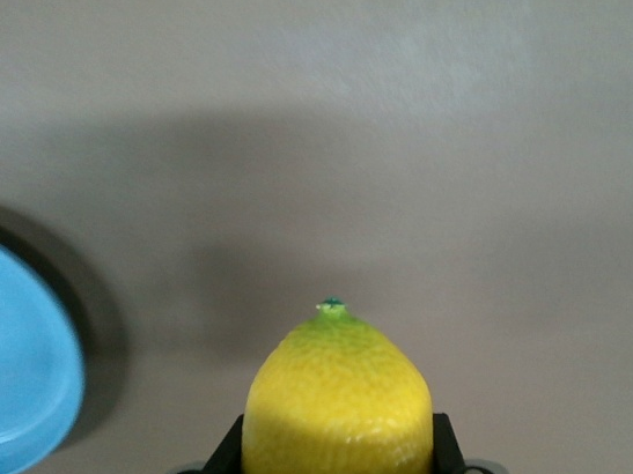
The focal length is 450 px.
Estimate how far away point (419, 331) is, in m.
0.33
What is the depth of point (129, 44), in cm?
24.8
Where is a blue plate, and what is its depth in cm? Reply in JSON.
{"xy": [42, 367], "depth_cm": 29.6}
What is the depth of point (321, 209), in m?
0.29
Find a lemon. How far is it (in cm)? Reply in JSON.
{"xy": [338, 428], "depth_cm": 11.1}
